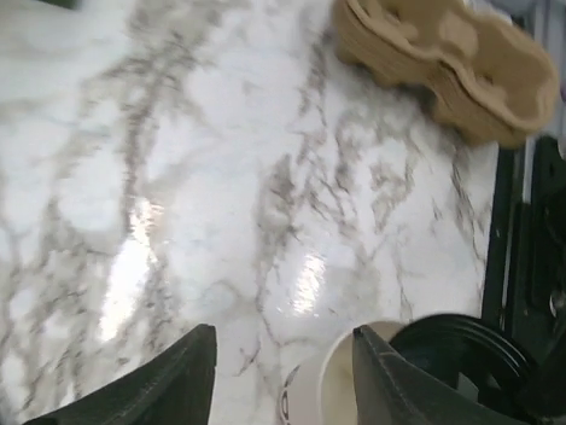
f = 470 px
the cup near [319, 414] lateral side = right
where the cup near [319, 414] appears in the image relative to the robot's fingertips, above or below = below
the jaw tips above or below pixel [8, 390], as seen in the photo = above
